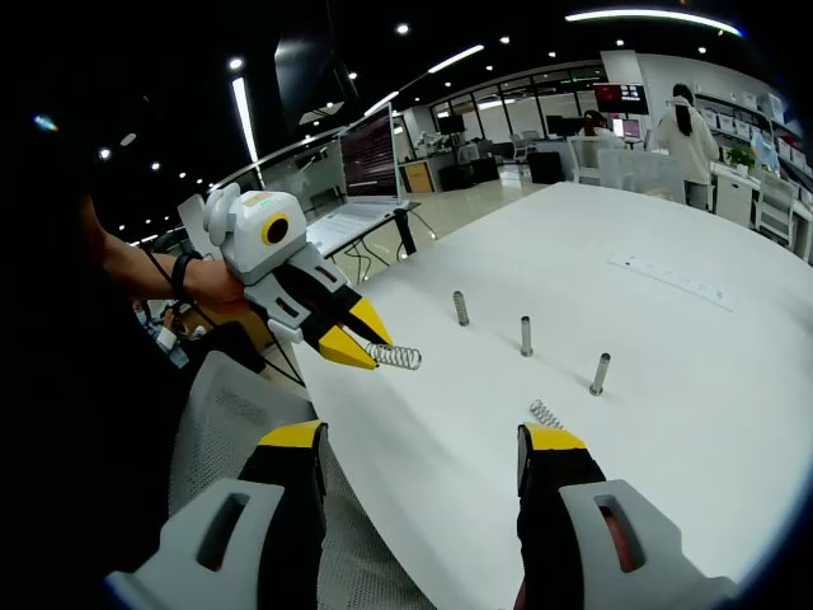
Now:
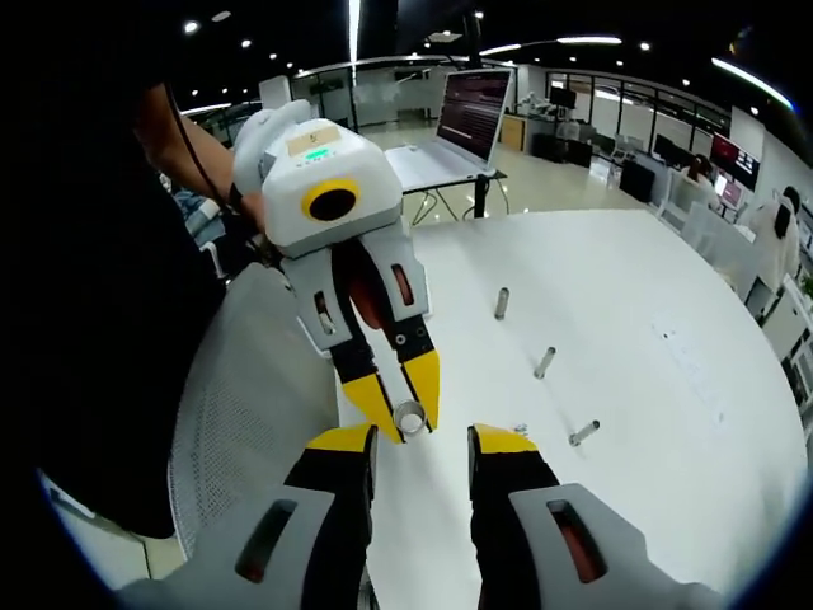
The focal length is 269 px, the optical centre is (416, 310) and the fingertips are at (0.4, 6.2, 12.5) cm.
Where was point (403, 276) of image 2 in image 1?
[324, 271]
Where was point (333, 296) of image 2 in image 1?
[288, 297]
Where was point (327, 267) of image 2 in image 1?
[276, 284]
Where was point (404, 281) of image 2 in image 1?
[326, 272]
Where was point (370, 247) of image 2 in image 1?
[297, 263]
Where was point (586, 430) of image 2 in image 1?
[600, 371]
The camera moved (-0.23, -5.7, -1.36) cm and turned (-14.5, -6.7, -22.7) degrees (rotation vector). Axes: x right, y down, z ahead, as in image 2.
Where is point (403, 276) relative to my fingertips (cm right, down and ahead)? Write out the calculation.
Same point in image 1: (324, 271)
Lens distortion: small
Without the rotation = (324, 271) rotated by (14.5, 6.7, 22.7) degrees = (388, 172)
Parallax in y = 172 − 276 = -104 px
Pixels from centre = 172 − 310 = -138 px
Depth = (focal length × move down − pixels from centre × move ahead) / parallax = (269 × (-5.7) − (-138) × (-1.36)) / (-104) = (-1533.3 − 187.68) / (-104) = -1720.98 / (-104) = 16.5 cm
Right of the camera = (x − centre x) × depth / focal length = (403 − 416) × 16.5 / 269 = -0.8 cm
Down from the camera = (y − centre y) × depth / focal length = (276 − 310) × 16.5 / 269 = -2.1 cm
Offset = (right, down, depth) − fingertips = (-0.8, -2.1, 16.5) − (0.4, 6.2, 12.5) = (-1.2, -8.3, 4.0) cm
Between the fingers? no
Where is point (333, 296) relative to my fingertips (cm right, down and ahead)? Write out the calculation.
Same point in image 1: (288, 297)
Lens distortion: small
Without the rotation = (288, 297) rotated by (14.5, 6.7, 22.7) degrees = (345, 186)
Parallax in y = 186 − 296 = -110 px
Pixels from centre = 186 − 310 = -124 px
Depth = (focal length × move down − pixels from centre × move ahead) / parallax = (269 × (-5.7) − (-124) × (-1.36)) / (-110) = (-1533.3 − 168.64) / (-110) = -1701.94 / (-110) = 15.5 cm
Right of the camera ≈ -5.0 cm
Down from the camera ≈ -0.8 cm
Offset = (right, down, depth) − fingertips = (-5.0, -0.8, 15.5) − (0.4, 6.2, 12.5) = (-5.4, -7.0, 3.0) cm
Between the fingers? no
